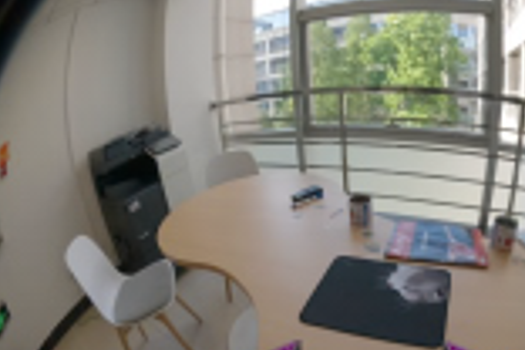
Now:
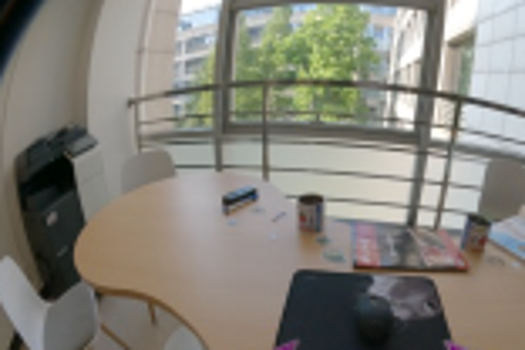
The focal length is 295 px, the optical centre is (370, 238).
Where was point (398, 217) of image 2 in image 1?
[470, 218]
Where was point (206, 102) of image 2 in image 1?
[288, 107]
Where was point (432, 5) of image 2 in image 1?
[488, 8]
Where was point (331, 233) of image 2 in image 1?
[376, 228]
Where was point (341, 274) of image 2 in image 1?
[372, 261]
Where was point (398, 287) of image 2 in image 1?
[416, 276]
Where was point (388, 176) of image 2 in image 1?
[462, 179]
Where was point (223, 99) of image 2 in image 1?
[304, 104]
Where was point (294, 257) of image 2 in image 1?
[342, 246]
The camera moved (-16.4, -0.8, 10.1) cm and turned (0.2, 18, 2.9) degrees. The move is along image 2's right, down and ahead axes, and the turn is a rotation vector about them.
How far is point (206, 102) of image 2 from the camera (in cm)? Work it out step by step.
Match in image 1: (288, 107)
Lens distortion: too large to triangulate
Depth ≈ 184.0 cm
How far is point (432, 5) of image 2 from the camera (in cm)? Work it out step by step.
Match in image 1: (488, 8)
Lens distortion: too large to triangulate
Depth ≈ 149.2 cm
